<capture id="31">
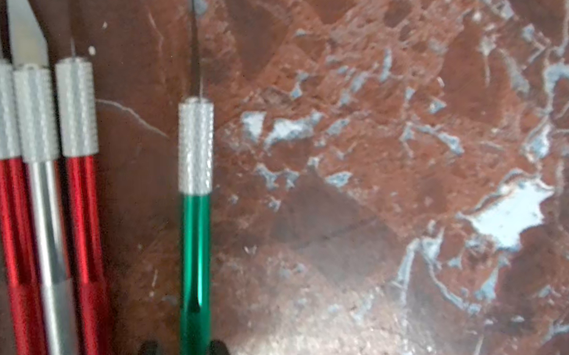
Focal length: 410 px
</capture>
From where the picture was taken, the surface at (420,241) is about 12.0 centimeters away.
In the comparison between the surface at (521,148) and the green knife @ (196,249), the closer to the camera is the green knife @ (196,249).
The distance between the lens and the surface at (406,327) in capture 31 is 12.4 centimeters.
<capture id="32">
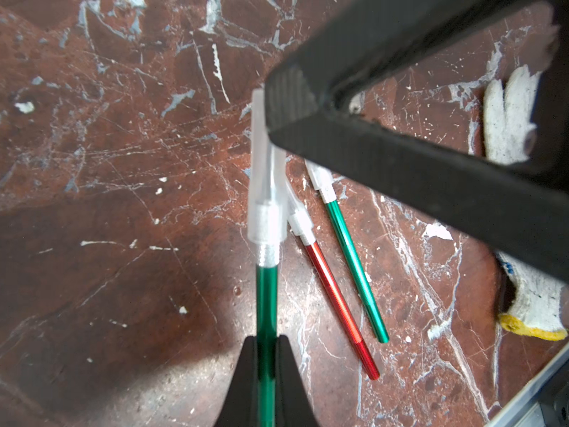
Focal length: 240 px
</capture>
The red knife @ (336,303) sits 14.9 centimeters from the camera.
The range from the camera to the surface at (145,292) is 11.4 centimeters.
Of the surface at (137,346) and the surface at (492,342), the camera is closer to the surface at (137,346).
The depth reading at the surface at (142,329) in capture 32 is 11.3 centimeters.
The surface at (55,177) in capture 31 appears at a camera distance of 8.4 centimeters.
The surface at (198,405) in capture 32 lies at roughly 12.2 centimeters from the camera.
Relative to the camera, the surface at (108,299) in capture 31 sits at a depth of 9.7 centimeters.
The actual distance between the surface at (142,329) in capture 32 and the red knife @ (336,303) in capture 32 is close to 10.8 centimeters.
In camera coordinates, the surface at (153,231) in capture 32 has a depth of 11.7 centimeters.
